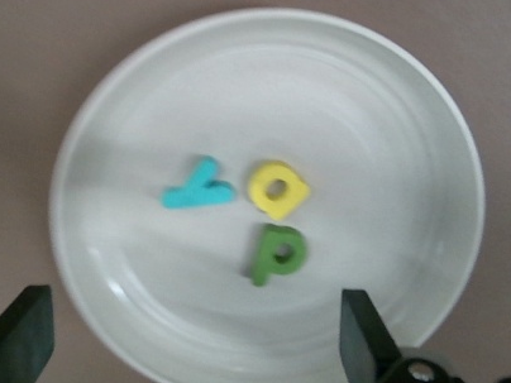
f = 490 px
How would the gripper need to translate, in its own coordinates, for its tips to touch the plate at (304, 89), in meters? I'd say 0.045 meters to the right, 0.067 meters up and 0.074 meters forward.
